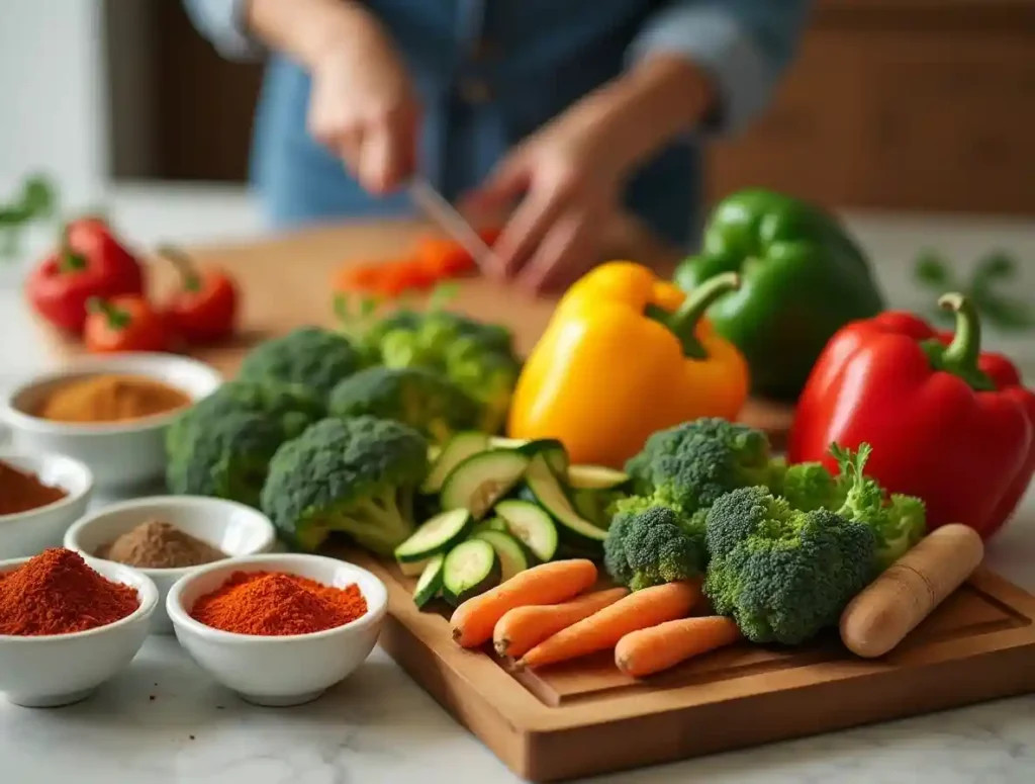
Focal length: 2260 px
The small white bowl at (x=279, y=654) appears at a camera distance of 79.6 cm.
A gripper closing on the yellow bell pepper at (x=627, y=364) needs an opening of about 7.4 cm.
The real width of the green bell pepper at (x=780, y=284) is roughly 8.1 cm.
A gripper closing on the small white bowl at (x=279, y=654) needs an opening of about 7.3 cm.
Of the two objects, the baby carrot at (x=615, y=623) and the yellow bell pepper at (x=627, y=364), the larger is the yellow bell pepper.
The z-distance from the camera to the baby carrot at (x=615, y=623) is 82.7 cm.
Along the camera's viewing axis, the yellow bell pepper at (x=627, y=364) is 98.5 cm out.
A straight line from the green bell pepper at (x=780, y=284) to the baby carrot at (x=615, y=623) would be 30.5 cm long.
